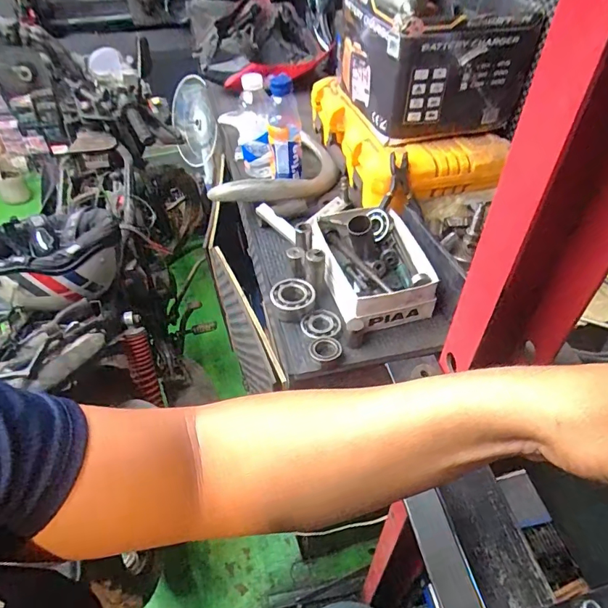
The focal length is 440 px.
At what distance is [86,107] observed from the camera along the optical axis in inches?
53.36

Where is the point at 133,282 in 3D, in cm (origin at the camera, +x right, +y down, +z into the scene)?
(-43.4, -5.3, 115.9)

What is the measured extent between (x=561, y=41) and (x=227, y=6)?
1546 mm

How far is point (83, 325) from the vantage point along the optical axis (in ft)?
2.519

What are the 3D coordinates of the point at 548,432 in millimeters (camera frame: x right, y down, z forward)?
(131, 69, 231)

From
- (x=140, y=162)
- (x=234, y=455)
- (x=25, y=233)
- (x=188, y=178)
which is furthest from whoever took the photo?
(x=188, y=178)

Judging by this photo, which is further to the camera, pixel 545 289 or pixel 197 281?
pixel 197 281

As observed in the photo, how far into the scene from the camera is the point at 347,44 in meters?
0.841

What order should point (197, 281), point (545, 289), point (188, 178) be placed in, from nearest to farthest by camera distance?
point (545, 289), point (188, 178), point (197, 281)

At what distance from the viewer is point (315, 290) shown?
2.346ft

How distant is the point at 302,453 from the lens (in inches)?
11.08

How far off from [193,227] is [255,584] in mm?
1695

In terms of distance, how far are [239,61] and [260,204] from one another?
1.931ft

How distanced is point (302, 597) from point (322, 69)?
56.68 inches

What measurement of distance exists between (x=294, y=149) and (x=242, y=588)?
1162mm

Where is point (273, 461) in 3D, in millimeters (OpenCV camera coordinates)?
(-19, 103, 285)

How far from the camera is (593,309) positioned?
707 mm

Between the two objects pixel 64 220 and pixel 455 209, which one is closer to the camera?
pixel 455 209

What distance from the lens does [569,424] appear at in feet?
0.740

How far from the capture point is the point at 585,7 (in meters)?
0.230

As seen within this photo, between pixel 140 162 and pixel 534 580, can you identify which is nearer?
pixel 534 580

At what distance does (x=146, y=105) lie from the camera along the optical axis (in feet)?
4.274

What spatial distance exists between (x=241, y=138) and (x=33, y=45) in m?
0.843
